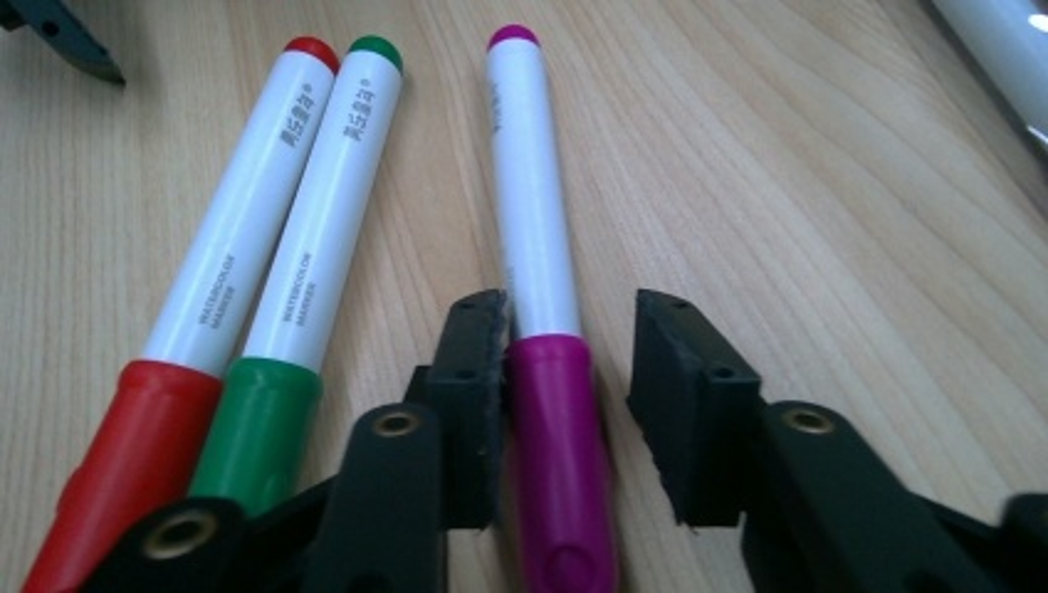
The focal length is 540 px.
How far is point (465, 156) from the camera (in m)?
0.136
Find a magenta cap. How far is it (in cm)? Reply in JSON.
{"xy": [562, 480], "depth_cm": 7.7}
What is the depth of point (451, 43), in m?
0.154
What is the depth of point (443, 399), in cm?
6.8
